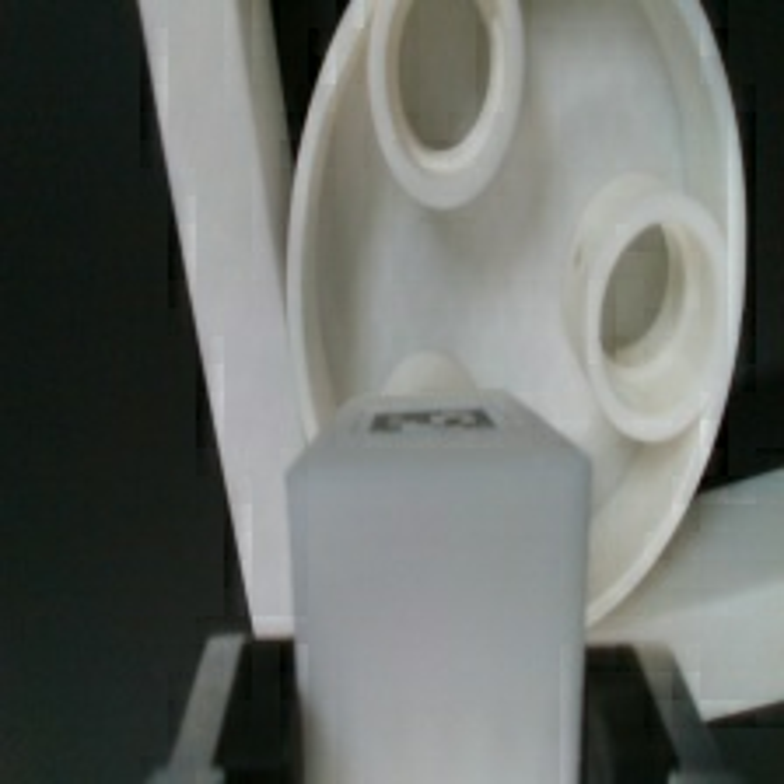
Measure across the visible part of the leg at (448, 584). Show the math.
Physical span ~ 3.8 cm
Edge pixels: (295, 584), (582, 584)
Span in pixels = 582 - 295 = 287 px
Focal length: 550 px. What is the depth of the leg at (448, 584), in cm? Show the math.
Distance from the camera = focal length * physical span / span in pixels = 550 * 3.8 / 287 = 7.3 cm
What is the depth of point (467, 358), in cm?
15.0
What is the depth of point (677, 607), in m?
0.140
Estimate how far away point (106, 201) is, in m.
0.153
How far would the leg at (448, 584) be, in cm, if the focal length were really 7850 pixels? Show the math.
Distance from the camera = focal length * physical span / span in pixels = 7850 * 3.8 / 287 = 103.9 cm
